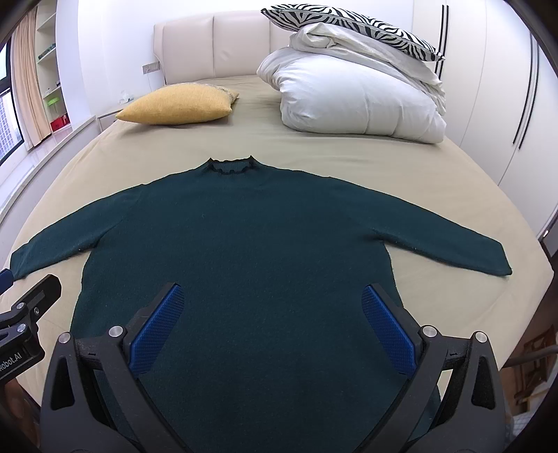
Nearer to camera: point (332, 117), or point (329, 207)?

point (329, 207)

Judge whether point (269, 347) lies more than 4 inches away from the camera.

Yes

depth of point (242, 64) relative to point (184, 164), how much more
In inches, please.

36.4

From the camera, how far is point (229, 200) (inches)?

14.3

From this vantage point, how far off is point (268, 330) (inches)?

8.4

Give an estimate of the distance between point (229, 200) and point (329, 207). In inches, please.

6.7

